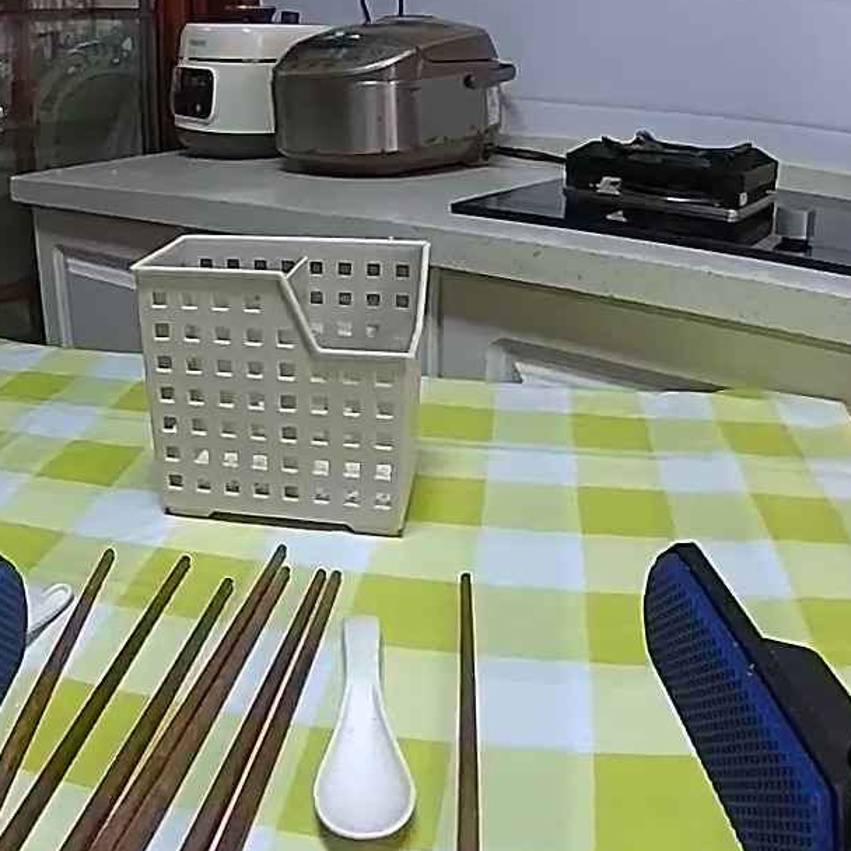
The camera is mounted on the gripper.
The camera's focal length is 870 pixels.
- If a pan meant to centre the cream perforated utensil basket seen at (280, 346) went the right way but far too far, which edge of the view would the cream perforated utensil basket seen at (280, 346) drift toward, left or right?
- Right
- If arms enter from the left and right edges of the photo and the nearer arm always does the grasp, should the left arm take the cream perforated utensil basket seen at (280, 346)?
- Yes
